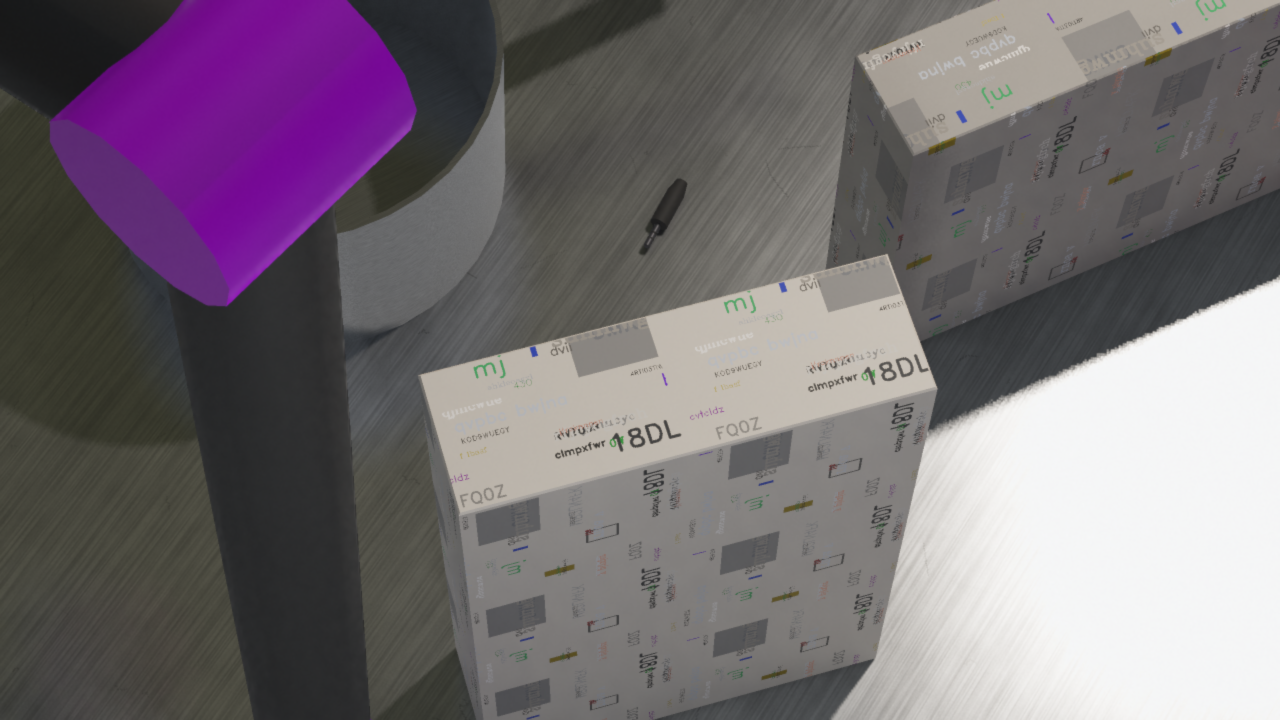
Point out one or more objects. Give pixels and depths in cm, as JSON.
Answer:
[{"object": "box", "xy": [680, 498], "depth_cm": 112.3}]

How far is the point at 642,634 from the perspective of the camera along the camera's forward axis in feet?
4.082

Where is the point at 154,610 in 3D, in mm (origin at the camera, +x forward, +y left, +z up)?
(1370, 224, -116)

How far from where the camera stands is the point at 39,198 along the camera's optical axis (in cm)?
146.4

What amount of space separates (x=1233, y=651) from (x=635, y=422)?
15.85 inches

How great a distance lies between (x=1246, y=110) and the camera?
136.8 cm

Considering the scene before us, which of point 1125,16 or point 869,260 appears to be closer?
point 869,260

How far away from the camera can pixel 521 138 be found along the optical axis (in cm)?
148.1

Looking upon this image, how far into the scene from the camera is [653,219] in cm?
145.4

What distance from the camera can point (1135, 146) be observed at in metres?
1.346

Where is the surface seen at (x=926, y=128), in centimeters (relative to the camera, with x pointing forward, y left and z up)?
(125.5, -12.1, 9.8)

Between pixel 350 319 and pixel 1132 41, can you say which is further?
pixel 350 319

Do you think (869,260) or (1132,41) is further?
(1132,41)

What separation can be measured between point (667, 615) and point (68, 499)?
1.070 feet

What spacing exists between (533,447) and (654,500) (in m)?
0.057

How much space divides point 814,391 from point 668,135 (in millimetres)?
406

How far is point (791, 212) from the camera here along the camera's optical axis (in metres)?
1.464

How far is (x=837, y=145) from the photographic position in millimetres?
1481
